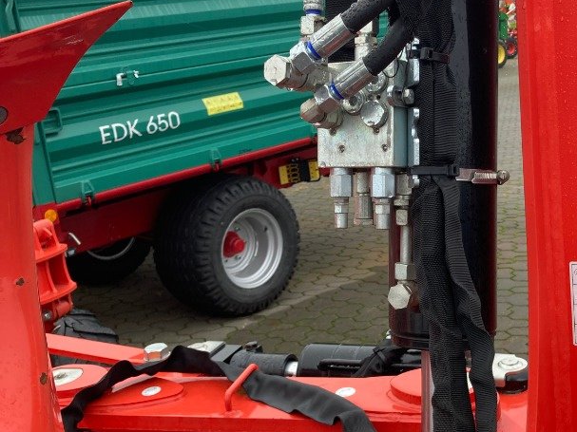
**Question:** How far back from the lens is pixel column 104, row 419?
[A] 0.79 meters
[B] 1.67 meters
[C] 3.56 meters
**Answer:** B

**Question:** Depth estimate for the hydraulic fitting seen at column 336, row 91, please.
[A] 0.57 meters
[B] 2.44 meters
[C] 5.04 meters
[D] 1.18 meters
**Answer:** D

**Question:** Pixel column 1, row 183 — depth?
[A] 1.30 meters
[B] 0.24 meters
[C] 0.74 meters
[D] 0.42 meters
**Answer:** A

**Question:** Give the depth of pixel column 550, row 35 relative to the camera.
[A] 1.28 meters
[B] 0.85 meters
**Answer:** A

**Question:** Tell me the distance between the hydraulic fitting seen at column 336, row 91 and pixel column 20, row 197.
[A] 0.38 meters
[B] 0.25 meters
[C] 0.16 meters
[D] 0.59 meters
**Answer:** A

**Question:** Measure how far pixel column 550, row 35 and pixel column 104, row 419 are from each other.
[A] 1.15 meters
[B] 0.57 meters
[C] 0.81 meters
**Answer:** C

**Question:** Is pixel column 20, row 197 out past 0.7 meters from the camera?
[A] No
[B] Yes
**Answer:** B

